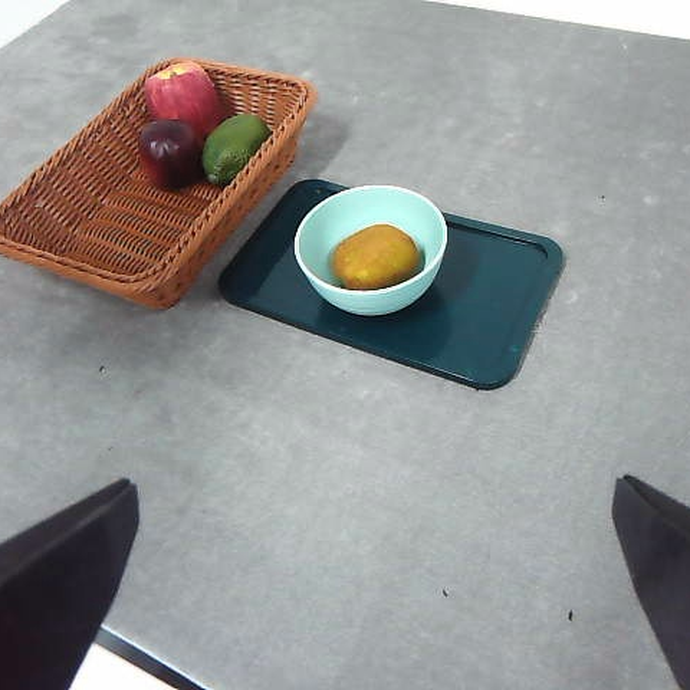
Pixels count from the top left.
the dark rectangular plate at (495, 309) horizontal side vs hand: Right.
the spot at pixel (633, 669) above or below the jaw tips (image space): Below.
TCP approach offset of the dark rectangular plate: 15.5 inches.
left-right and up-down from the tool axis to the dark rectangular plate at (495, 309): Right by 3.8 inches, down by 3.6 inches.
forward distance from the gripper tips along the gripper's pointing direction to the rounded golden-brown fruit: 15.5 inches.
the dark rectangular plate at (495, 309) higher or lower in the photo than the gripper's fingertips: Higher.
